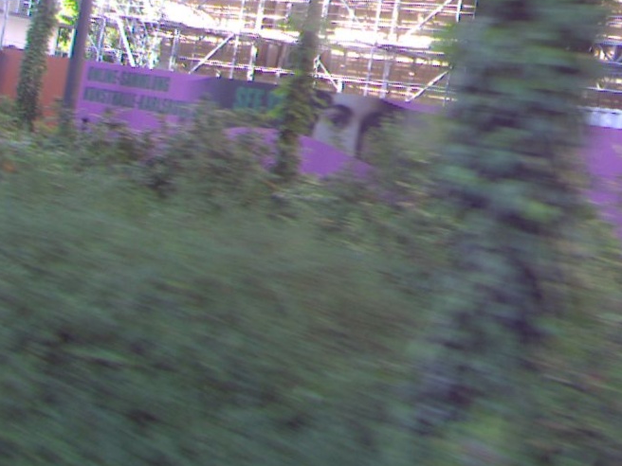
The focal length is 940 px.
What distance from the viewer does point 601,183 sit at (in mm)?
2766

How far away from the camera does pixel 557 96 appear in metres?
2.67

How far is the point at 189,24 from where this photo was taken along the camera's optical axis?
33.1 m

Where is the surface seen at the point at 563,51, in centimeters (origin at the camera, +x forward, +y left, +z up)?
(268, -74, 52)

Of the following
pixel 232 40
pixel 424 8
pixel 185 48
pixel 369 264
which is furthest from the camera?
pixel 185 48

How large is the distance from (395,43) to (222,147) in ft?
53.2

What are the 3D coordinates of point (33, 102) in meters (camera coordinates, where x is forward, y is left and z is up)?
(15.68, 4.14, 1.98)

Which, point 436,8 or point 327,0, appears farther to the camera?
point 436,8

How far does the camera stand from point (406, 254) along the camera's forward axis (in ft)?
19.0

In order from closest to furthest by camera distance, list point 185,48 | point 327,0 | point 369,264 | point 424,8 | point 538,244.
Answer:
point 538,244 < point 369,264 < point 327,0 < point 424,8 < point 185,48

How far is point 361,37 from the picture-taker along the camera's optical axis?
28.0 metres

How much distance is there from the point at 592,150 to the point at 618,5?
46 centimetres

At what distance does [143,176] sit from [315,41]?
470cm

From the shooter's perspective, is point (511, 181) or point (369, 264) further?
point (369, 264)

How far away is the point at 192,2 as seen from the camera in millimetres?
33091

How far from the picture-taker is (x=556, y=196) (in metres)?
2.68

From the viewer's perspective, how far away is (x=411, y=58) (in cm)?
2557

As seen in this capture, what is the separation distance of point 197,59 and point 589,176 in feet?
89.8

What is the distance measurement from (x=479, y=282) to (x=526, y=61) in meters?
3.37

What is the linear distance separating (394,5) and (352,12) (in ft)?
9.52

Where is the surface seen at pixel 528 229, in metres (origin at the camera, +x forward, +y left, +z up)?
(2.70, -0.63, 0.00)

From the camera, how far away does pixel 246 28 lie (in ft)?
93.5
